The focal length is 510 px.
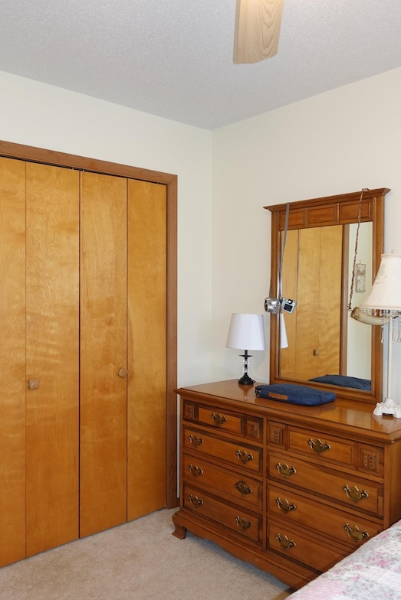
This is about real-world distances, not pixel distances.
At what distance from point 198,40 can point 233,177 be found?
1267 mm

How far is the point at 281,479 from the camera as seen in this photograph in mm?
2555

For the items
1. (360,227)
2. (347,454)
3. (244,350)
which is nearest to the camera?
(347,454)

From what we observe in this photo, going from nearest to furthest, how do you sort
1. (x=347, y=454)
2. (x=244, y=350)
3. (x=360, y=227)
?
(x=347, y=454)
(x=360, y=227)
(x=244, y=350)

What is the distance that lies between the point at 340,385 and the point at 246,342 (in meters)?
0.60

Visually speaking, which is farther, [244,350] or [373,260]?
[244,350]

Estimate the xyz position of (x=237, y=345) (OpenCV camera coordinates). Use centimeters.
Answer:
(22, 28, 309)

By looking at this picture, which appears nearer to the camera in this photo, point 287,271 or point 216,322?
point 287,271

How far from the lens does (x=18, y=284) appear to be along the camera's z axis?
2725 mm

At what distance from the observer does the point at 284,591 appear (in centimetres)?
255

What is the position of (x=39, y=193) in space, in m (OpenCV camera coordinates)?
(-0.90, -0.60, 2.80)

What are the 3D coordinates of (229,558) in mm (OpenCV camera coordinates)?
(161, 1437, 2842)

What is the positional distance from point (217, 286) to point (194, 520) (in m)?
1.54

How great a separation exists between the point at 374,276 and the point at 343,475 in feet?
3.36

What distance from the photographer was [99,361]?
3079 mm

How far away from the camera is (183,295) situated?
3514 mm

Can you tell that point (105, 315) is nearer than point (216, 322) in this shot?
Yes

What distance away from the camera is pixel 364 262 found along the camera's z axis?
2723 mm

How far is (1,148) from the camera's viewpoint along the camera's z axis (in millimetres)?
2636

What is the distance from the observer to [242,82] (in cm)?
277

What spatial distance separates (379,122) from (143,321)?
181cm

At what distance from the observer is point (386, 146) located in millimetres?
2657

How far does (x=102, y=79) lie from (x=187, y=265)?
1.33 m
